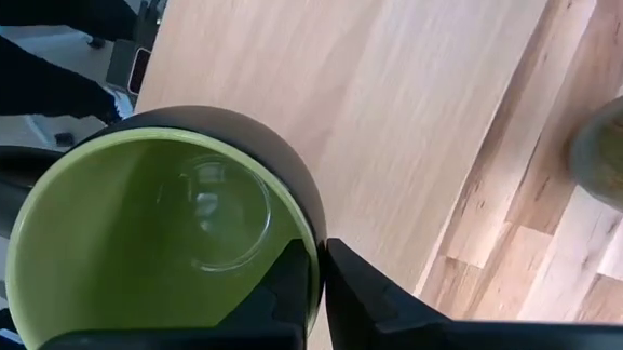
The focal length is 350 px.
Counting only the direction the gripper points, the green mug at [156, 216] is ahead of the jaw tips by 1.7 inches.
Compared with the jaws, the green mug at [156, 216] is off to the left.
